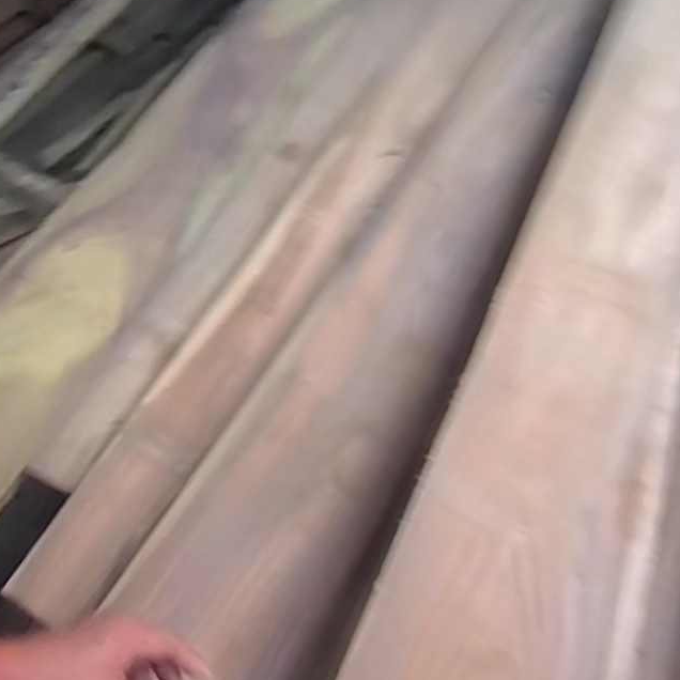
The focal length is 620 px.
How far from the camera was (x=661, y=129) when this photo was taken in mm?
1046

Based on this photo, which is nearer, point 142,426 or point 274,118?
point 142,426

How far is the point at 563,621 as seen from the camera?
633 millimetres

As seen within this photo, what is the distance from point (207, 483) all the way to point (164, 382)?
174mm

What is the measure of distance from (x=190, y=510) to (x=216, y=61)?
34.33 inches

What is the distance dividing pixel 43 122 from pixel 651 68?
1.44m

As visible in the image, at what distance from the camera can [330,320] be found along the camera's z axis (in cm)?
88.4

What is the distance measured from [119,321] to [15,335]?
5.71 inches

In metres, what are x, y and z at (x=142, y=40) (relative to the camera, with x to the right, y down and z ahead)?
(-0.603, -0.908, 1.833)

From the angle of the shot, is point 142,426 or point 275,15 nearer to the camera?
point 142,426

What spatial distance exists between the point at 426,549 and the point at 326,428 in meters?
0.22

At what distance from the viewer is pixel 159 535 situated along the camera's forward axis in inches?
27.00

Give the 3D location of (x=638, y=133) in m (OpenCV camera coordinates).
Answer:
(0.454, -0.318, 1.018)

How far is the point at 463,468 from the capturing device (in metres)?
0.67

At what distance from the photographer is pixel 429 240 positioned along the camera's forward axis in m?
1.00

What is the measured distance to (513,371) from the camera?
74.7 cm

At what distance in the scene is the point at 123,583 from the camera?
65.7 cm

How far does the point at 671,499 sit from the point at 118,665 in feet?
2.23

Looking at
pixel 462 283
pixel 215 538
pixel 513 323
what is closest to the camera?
pixel 215 538

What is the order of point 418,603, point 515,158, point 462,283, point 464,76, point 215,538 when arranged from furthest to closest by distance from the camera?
point 464,76
point 515,158
point 462,283
point 215,538
point 418,603

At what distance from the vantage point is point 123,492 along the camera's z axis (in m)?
0.74

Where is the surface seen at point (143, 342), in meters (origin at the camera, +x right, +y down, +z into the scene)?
(-0.292, 0.004, 0.883)

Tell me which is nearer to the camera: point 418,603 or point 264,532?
point 418,603
